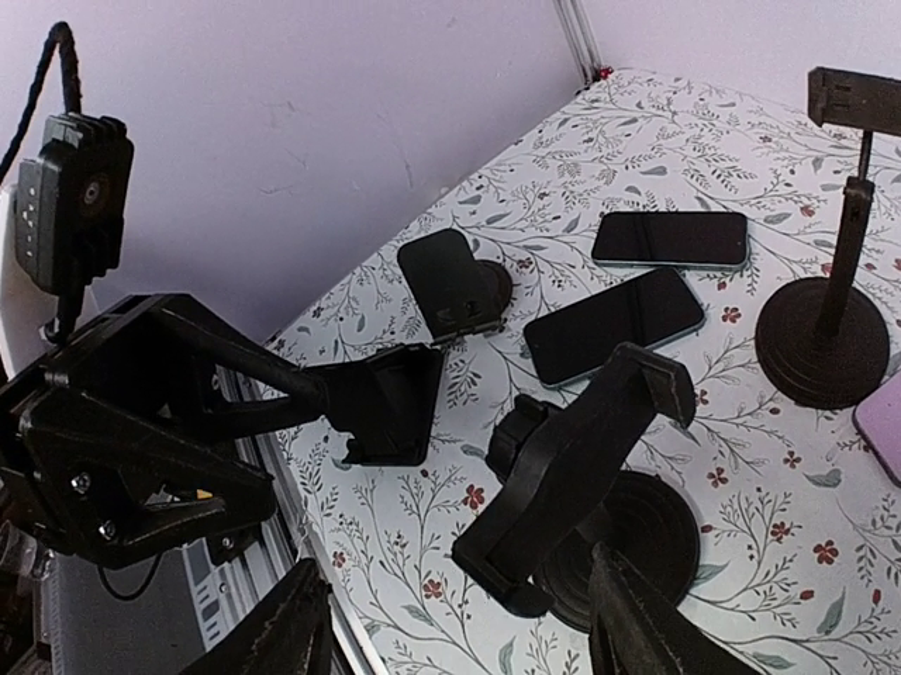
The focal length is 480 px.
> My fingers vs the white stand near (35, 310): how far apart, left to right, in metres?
Left: 0.15 metres
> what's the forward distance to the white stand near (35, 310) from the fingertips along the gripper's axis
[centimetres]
5 centimetres
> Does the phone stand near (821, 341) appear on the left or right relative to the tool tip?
Right
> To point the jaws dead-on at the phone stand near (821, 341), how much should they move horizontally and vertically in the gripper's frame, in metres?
Right: 0.27 metres and down: 0.03 metres
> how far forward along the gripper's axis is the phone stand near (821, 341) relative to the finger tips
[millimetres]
183 millimetres
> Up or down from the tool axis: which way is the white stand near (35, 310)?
Up
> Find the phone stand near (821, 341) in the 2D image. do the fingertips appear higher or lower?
Lower
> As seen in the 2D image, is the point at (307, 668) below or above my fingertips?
Below
